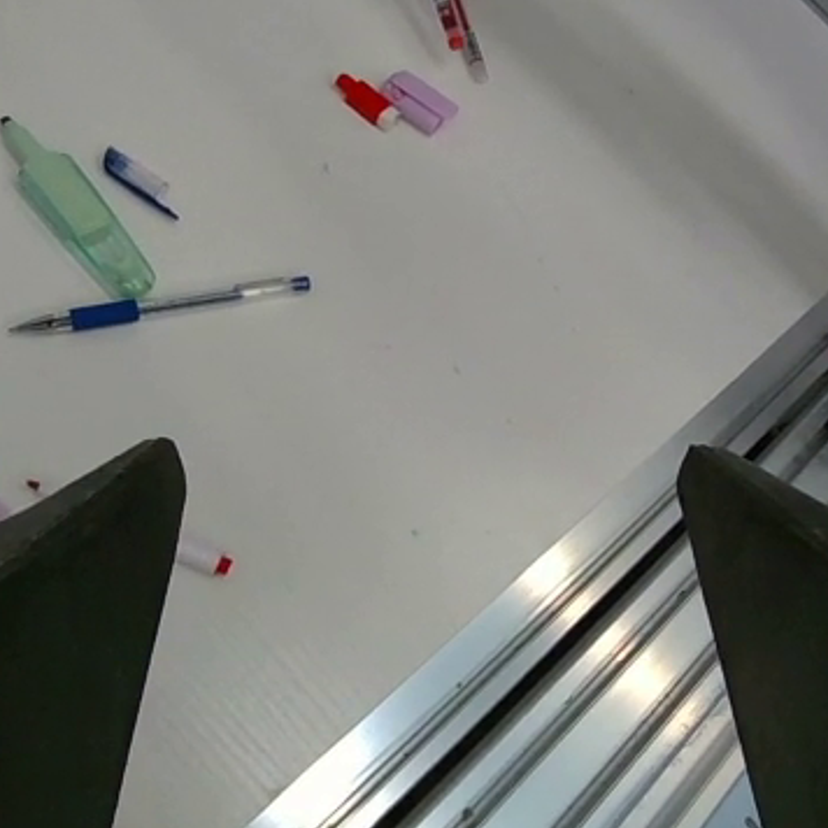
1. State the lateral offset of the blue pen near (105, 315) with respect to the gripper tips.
left 0.155m
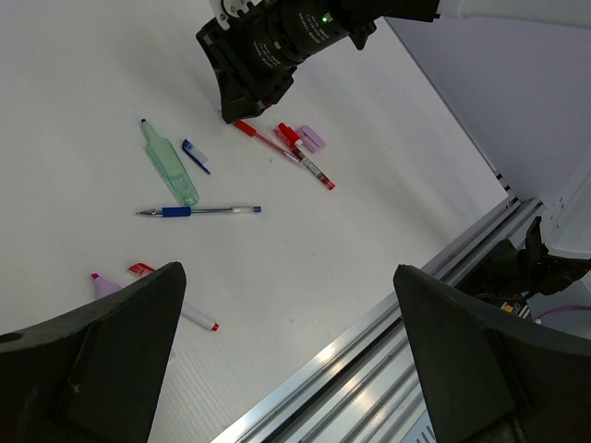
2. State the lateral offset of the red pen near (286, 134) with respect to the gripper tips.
left 0.014m
